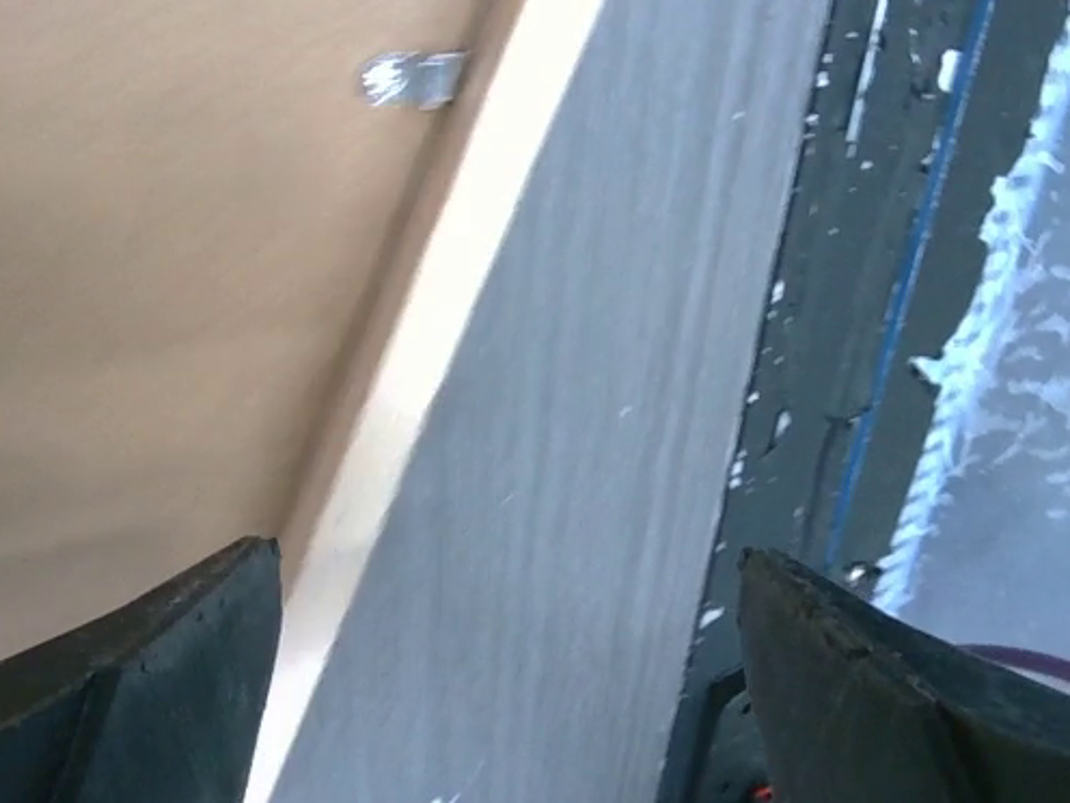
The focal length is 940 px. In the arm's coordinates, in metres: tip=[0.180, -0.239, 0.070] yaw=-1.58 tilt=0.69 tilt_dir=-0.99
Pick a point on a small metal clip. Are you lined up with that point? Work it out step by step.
Small metal clip: at (404, 76)
Where the gripper would land, going straight down: (374, 444)
Error right in the picture ≈ 0.012 m
Error up in the picture ≈ 0.066 m
Picture right, in the arm's axes = (cos(yaw), sin(yaw)) = (cos(-1.58), sin(-1.58)) = (-0.009, -1.000)
Picture up, in the arm's axes = (-sin(yaw), cos(yaw)) = (1.000, -0.009)
Move = error right × picture right + error up × picture up = 0.012 × (-0.009, -1.000) + 0.066 × (1.000, -0.009) = (0.066, -0.013) m
New position = tip + move = (0.180, -0.239) + (0.066, -0.013) = (0.246, -0.252) m
Length of the move = √(0.066² + (-0.013)²) = 0.067 m
Lined up (within 0.02 m)? 0.067 ≥ 0.02, so no
